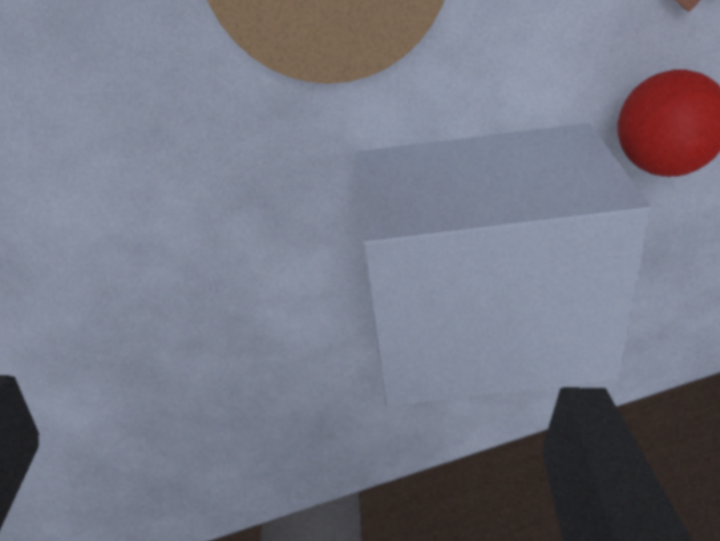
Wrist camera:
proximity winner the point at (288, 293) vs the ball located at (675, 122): The ball located at (675, 122)
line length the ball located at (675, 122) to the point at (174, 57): 18 centimeters
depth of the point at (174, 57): 25 centimeters
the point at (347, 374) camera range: 35 centimeters
